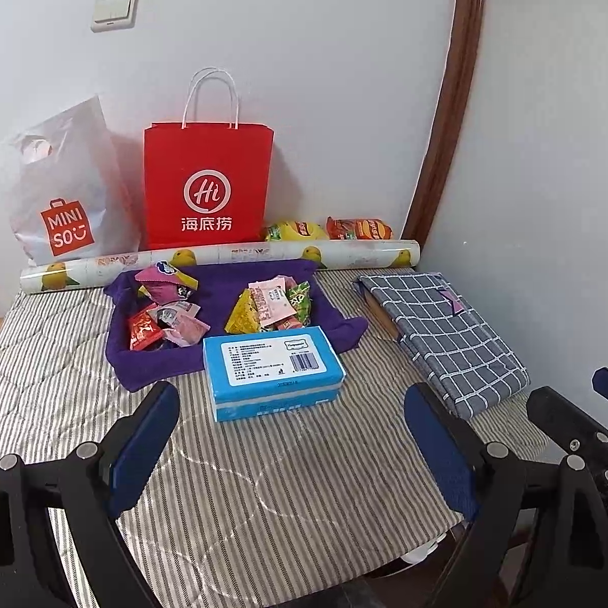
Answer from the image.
Q: Which way in the image, up or down, should the robot move the white plastic bag near (58, 173) to put it at the tissue box near (278, 370)?
A: Down.
Q: Which direction, right or left, gets the tissue box near (278, 370) over to the white plastic bag near (58, 173)?
A: Left.
Q: If the purple towel near (222, 283) had to go to where the tissue box near (278, 370) is, what would the move be in the camera's left/right, up/down and forward/back directions?
A: Right: 11.0 centimetres, down: 10.9 centimetres, back: 20.6 centimetres.
Q: Looking at the gripper camera image, is the tissue box near (278, 370) narrower than 6.1 centimetres? Return a boolean.
A: False
Q: If the purple towel near (222, 283) is the reference, is the white plastic bag near (58, 173) farther from the camera or closer?
A: Closer.
